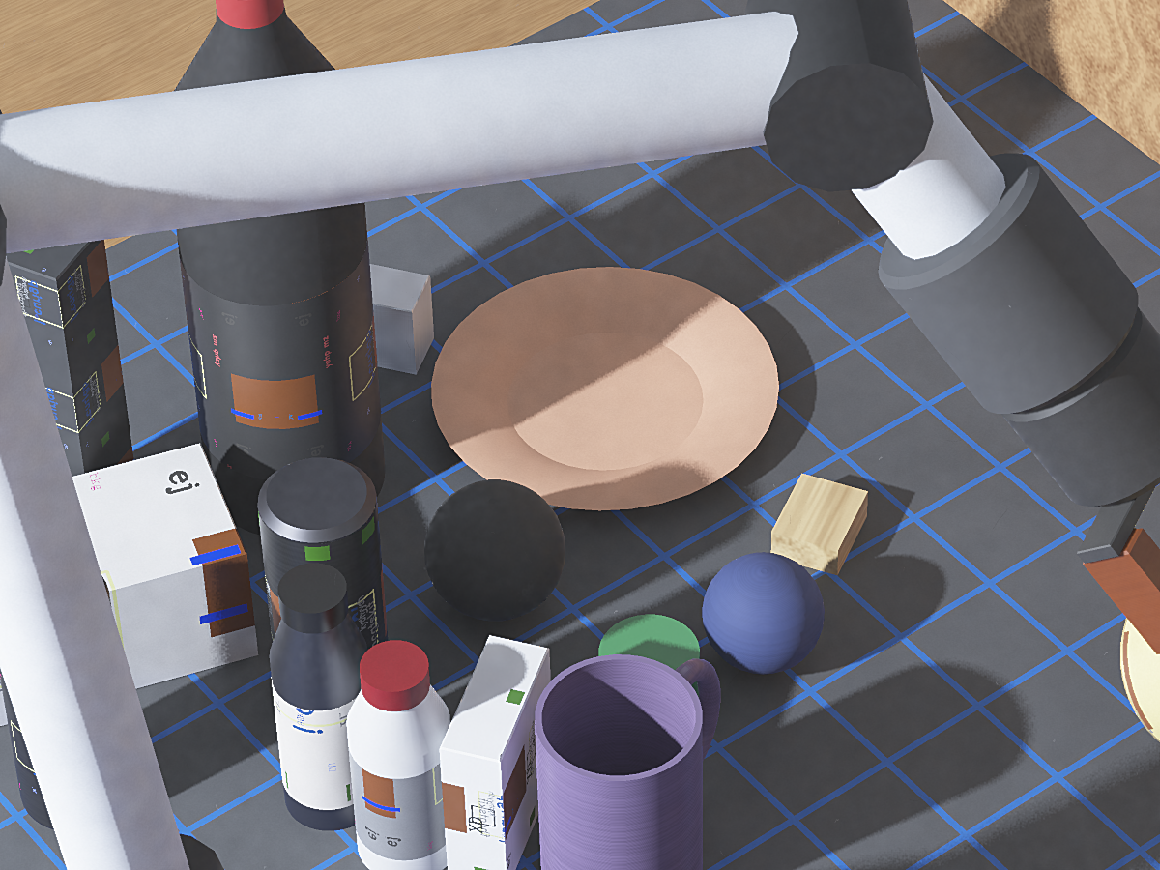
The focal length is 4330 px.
what is distance of the ball located at x=495, y=550 to the camera
(in metres) 2.00m
What's the distance from my viewpoint to the block located at x=820, y=523? (in metres) 2.07m
Can you estimate how far the plate located at x=605, y=388 is from the spot at pixel x=1023, y=68? (in metres) 0.33m
i need the depth for the plate located at x=605, y=388
(in metres) 2.15m
Does the spot at pixel x=332, y=408 sit beyond the 4.6m mark from the camera? Answer yes or no. no
